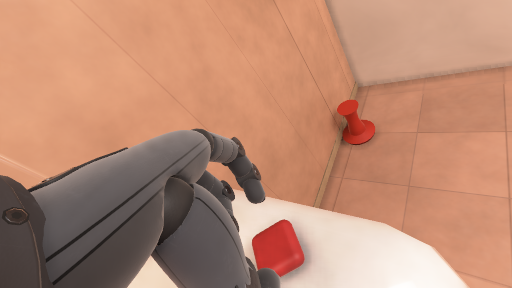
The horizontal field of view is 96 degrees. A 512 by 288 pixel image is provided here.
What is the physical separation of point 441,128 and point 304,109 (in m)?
0.658

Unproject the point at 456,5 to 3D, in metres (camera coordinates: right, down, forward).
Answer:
(0.866, -0.598, 1.008)

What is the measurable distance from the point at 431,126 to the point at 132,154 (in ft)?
4.561

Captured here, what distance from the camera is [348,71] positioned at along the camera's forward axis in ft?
4.824

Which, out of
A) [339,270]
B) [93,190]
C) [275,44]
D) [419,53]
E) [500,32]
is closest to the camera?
[93,190]

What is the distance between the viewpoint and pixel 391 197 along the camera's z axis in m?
1.043

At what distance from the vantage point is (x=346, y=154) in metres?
1.309

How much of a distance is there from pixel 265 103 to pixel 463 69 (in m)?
1.110

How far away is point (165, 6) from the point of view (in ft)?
1.950

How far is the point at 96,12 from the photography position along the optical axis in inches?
19.15

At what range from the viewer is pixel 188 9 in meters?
0.642

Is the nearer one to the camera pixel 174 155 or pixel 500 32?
pixel 174 155

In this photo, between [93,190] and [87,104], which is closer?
[93,190]

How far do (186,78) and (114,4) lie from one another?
21.7 centimetres

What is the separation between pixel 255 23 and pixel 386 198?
0.924m

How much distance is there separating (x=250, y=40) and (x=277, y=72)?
17.5 cm

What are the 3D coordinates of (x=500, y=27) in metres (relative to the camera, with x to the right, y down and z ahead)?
(1.054, -0.502, 1.006)

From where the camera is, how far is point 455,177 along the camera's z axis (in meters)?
0.955

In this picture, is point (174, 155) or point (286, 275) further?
point (286, 275)

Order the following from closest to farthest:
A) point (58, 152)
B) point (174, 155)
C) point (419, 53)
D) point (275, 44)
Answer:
point (174, 155) < point (58, 152) < point (275, 44) < point (419, 53)

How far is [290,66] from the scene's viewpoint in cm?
100.5

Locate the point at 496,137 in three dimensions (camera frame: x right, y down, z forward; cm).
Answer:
(99.0, -2.7, 96.1)

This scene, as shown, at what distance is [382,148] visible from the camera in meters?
1.211
